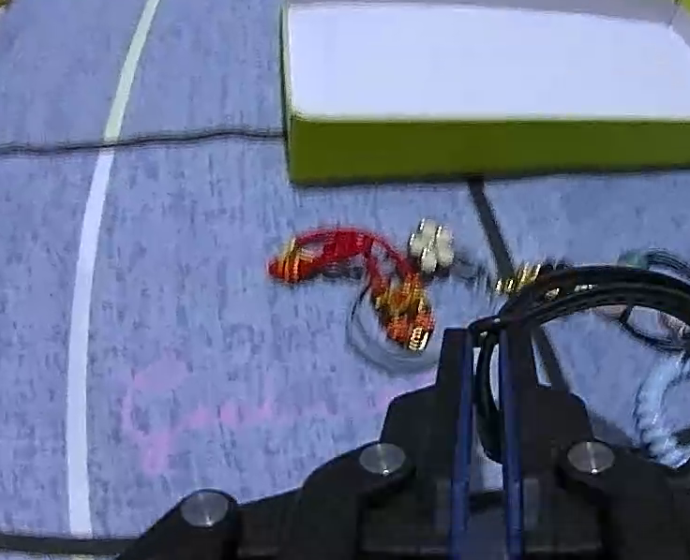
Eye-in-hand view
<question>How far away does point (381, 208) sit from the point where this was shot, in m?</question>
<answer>Point (381, 208) sits about 0.23 meters away.</answer>
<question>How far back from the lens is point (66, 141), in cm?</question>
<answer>Approximately 24 centimeters.</answer>
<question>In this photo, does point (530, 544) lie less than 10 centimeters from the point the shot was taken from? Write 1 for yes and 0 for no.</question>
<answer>1</answer>
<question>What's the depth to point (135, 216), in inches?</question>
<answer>Point (135, 216) sits about 8 inches away.</answer>
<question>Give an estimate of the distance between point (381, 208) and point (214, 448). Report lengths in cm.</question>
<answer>I get 11 centimeters.</answer>
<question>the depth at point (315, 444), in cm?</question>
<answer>Point (315, 444) sits about 17 centimeters away.</answer>
